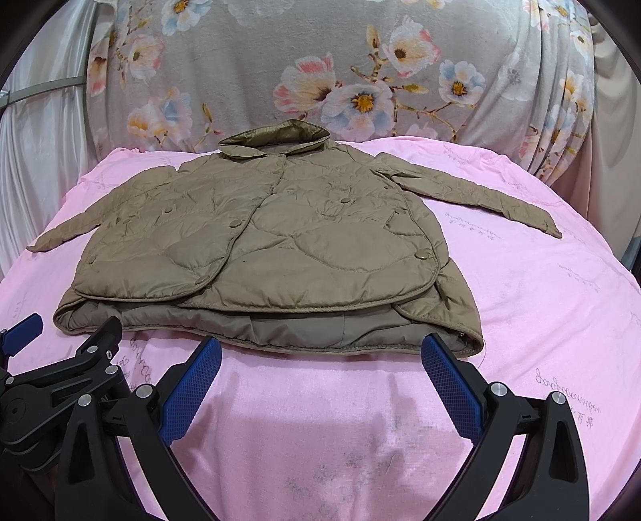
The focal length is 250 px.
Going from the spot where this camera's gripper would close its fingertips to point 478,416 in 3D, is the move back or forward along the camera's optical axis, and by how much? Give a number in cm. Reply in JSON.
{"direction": "back", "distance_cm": 6.9}

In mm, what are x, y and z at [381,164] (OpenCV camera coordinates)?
(110, -192, 422)

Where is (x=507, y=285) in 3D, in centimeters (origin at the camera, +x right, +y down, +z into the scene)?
(19.6, 1.7, 20.9)

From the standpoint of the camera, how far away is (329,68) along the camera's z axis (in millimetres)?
512

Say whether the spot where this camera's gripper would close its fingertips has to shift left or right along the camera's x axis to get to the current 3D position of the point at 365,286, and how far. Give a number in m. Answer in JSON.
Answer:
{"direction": "right", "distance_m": 0.028}

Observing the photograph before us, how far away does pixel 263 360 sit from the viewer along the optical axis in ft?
0.521

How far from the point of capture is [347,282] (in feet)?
0.556

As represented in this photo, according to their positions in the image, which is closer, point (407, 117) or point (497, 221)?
point (497, 221)

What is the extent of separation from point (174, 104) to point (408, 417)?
2.902 ft

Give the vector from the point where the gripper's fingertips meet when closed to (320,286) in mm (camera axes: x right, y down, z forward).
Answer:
(-2, -24, 36)

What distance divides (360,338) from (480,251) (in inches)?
8.18

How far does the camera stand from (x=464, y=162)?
0.609 m

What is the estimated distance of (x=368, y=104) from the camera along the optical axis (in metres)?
0.597

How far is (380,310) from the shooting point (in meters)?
0.166

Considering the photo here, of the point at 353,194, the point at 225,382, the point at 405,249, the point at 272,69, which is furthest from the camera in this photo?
the point at 272,69

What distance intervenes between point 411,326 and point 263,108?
0.704 meters

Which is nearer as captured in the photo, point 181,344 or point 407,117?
point 181,344

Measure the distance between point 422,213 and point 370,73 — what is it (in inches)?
21.43

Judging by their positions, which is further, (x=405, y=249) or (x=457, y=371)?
(x=405, y=249)

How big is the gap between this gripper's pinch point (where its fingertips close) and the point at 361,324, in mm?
39

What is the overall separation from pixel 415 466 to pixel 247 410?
107 millimetres

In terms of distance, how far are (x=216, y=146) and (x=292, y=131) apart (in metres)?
0.311

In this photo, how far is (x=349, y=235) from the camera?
21.6 cm

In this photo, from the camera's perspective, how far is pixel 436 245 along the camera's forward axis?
21.3 centimetres

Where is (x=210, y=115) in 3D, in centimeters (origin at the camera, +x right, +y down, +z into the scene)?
(-33.6, -46.2, 58.8)

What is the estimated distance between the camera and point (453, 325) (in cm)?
14.7

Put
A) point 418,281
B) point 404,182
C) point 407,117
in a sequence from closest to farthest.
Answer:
point 418,281 < point 404,182 < point 407,117
